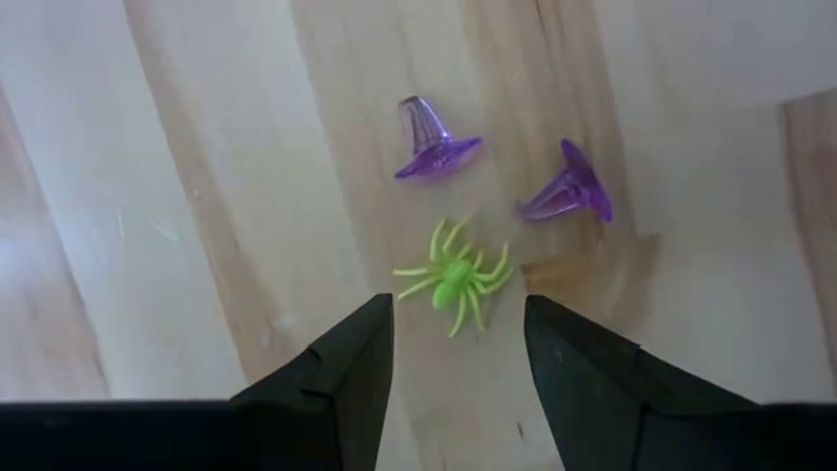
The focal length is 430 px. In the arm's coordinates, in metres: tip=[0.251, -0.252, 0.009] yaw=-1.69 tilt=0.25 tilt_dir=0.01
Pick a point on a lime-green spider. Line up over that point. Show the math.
Lime-green spider: pixel (455, 278)
Going straight down, the gripper lands at: (459, 300)
Offset right in the picture ≈ -0.002 m
Offset up in the picture ≈ 0.007 m
Picture right, in the arm's axes = (cos(yaw), sin(yaw)) = (cos(-1.69), sin(-1.69)) = (-0.119, -0.993)
Picture up, in the arm's axes = (-sin(yaw), cos(yaw)) = (0.993, -0.119)
Move = offset right × picture right + offset up × picture up = -0.002 × (-0.119, -0.993) + 0.007 × (0.993, -0.119) = (0.007, 0.001) m
New position = tip + move = (0.251, -0.252) + (0.007, 0.001) = (0.258, -0.251) m
Distance to move = √(0.007² + 0.001²) = 0.007 m
Lined up already (within 0.02 m)? 0.007 < 0.02, so yes
